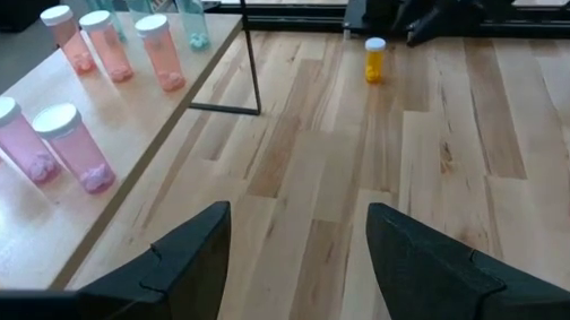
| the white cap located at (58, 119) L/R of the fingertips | Left. |
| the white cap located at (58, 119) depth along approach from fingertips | 4.4 inches. |
